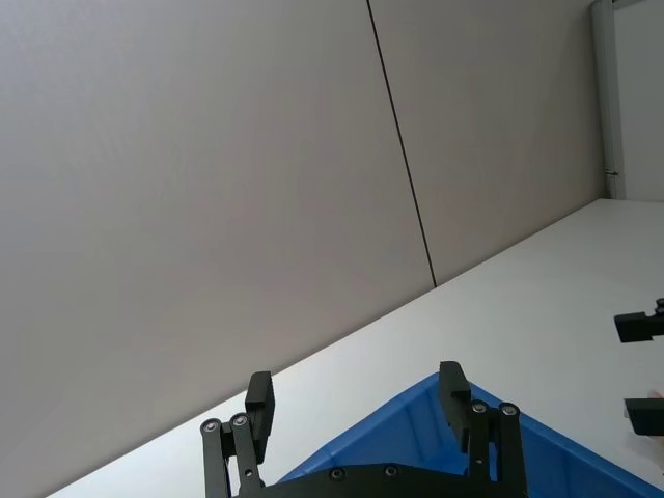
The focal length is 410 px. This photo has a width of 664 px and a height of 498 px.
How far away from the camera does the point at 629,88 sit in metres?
0.70

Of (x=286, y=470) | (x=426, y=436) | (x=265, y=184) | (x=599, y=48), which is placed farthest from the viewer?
(x=599, y=48)

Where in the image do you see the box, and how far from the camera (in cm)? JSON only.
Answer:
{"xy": [415, 427], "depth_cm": 32.9}

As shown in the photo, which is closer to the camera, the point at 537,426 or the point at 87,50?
the point at 537,426

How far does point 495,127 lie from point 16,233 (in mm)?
666

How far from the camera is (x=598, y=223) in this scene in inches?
29.09

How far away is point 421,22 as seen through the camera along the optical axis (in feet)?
1.91

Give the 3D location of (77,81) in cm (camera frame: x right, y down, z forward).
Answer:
(-25.8, -16.2, 40.7)

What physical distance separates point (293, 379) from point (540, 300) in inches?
13.81

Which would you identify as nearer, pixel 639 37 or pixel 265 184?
pixel 265 184

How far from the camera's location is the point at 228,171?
0.48 metres

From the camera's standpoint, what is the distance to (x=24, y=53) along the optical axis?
386 mm

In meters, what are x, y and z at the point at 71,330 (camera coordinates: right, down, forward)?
(-0.275, 0.092, 0.424)

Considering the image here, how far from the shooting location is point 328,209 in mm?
549

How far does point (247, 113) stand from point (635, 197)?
72.4cm

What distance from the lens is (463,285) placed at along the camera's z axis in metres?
0.66

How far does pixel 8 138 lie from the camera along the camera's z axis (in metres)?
0.39

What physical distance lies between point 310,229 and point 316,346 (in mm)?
162
